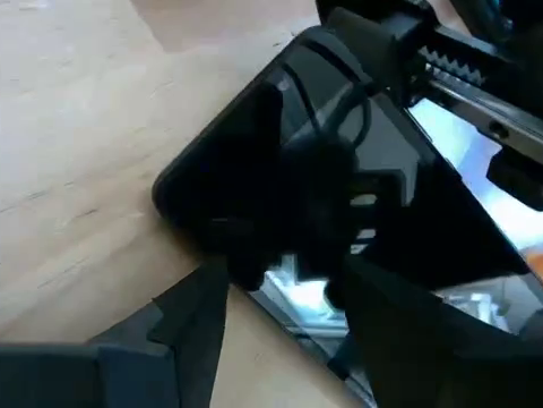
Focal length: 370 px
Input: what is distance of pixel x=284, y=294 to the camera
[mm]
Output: approximately 110 millimeters
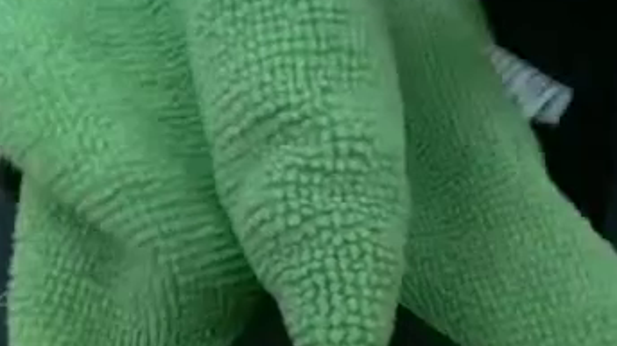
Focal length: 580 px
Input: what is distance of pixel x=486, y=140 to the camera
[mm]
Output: approximately 117 millimeters
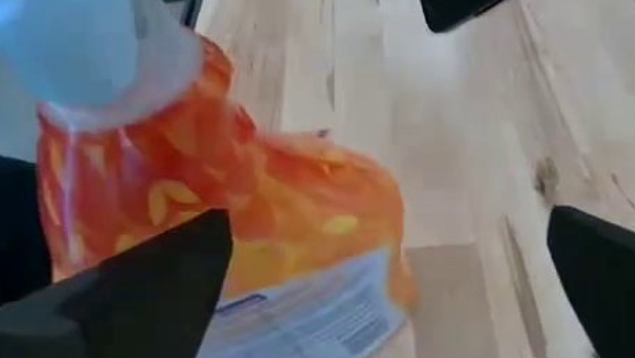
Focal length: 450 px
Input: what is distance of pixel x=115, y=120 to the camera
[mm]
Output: approximately 100 millimeters
